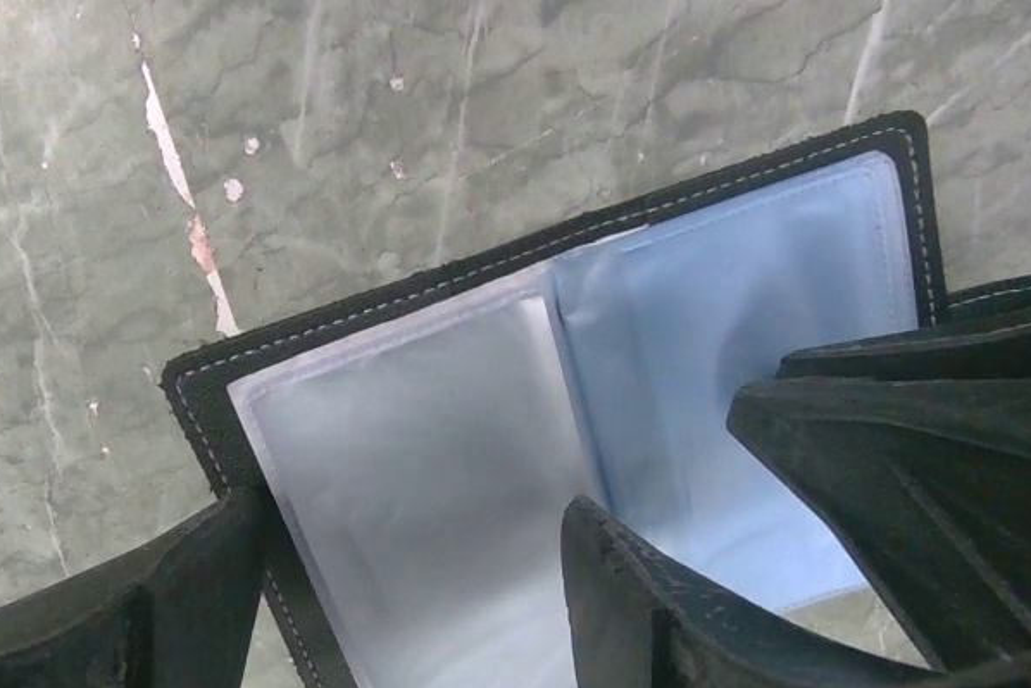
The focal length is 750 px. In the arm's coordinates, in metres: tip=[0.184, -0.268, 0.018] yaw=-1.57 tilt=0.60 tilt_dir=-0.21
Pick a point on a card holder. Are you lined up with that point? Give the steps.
Card holder: pixel (512, 383)
Spot straight below the gripper: (412, 505)
Offset right in the image: about 0.020 m
Offset up in the image: about 0.025 m
Image right, in the arm's axes = (cos(yaw), sin(yaw)) = (cos(-1.57), sin(-1.57)) = (0.001, -1.000)
Image up, in the arm's axes = (-sin(yaw), cos(yaw)) = (1.000, 0.001)
Move = offset right * image right + offset up * image up = 0.020 * (0.001, -1.000) + 0.025 * (1.000, 0.001) = (0.025, -0.020) m
Goal = tip + move = (0.184, -0.268) + (0.025, -0.020) = (0.209, -0.288) m
Distance to move = sqrt(0.025^2 + (-0.020)^2) = 0.032 m
Lined up (within 0.02 m)? 0.032 >= 0.02, so no
